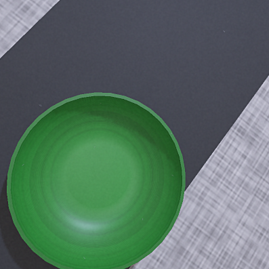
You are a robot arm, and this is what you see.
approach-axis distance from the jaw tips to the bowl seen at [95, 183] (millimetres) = 156
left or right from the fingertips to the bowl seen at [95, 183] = left
